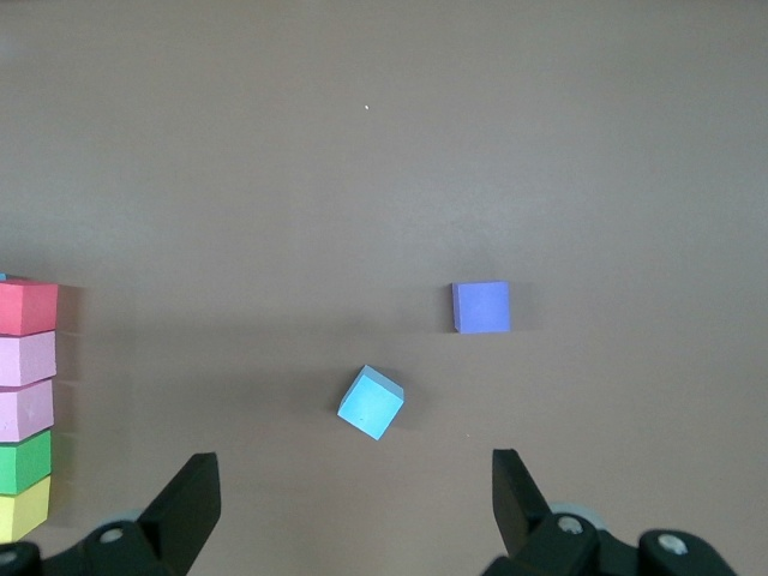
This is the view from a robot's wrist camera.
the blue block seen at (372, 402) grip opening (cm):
6.2
